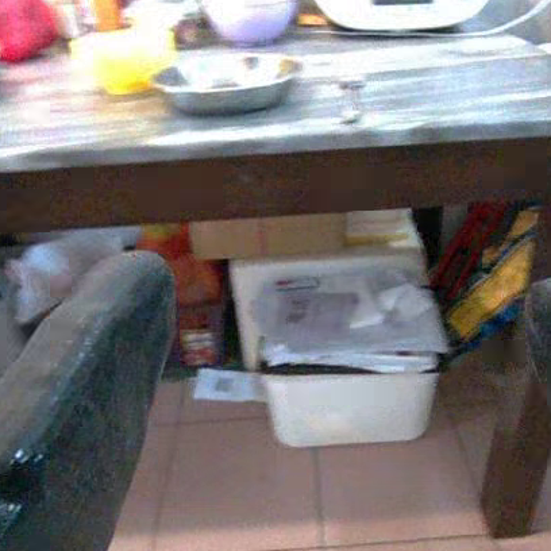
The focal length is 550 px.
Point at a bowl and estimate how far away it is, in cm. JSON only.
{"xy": [250, 11], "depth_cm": 76.8}
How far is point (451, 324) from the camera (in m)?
1.090
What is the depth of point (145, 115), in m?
0.536
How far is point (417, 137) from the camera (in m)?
0.482
